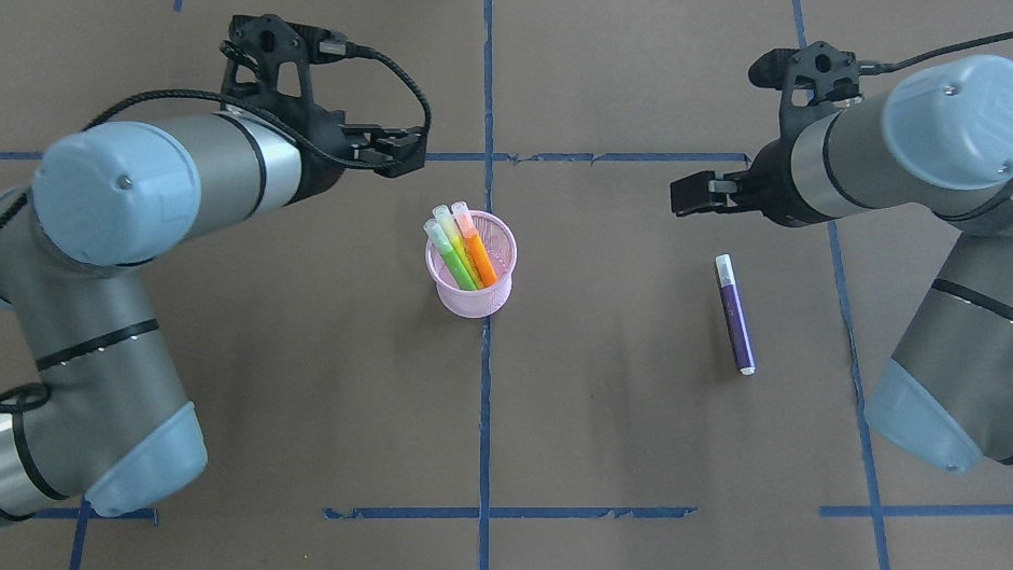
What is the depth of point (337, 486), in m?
0.764
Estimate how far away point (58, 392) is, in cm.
46.2
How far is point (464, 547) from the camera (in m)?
0.740
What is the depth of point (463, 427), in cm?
78.7
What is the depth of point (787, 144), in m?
0.576
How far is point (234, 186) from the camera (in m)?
0.457
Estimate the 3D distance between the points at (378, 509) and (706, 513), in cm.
33.1
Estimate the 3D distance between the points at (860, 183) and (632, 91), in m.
0.469
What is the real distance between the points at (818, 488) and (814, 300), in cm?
20.2
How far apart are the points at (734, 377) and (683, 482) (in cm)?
12.5
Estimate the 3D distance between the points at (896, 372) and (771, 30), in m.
0.601
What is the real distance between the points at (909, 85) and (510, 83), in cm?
55.0
